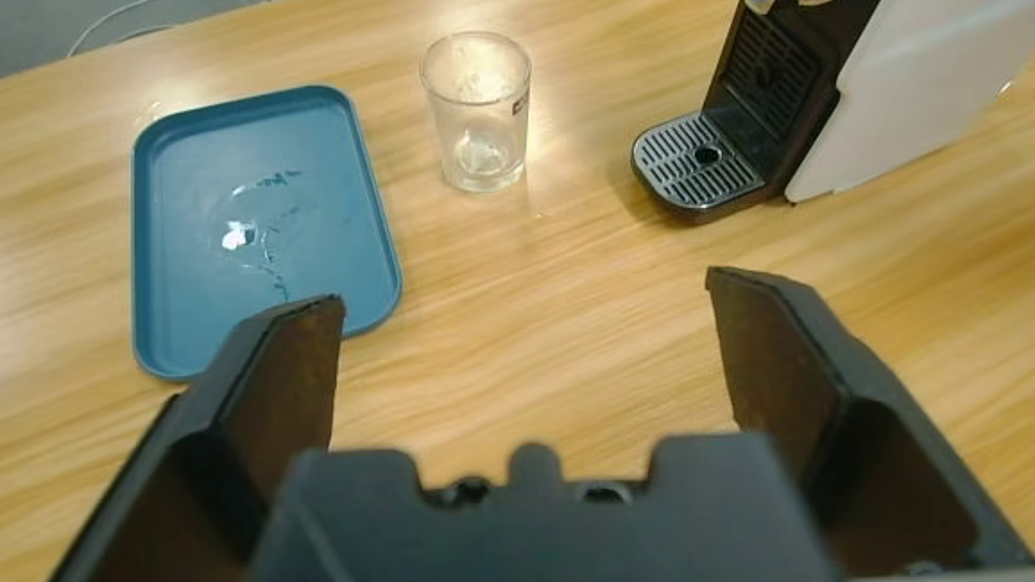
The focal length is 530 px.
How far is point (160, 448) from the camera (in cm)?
7.2
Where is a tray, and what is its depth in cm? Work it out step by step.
Position in the image: (258, 224)
Edges: (131, 259), (379, 194)
Apparent size = √((379 − 131)² + (259 − 194)²) = 256 px
Physical size ≈ 17.5 cm
Depth = focal length × physical size ÷ apparent size = 530 × 17.5 ÷ 256 = 36.2 cm
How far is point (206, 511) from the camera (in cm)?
7.7
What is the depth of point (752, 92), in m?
0.355
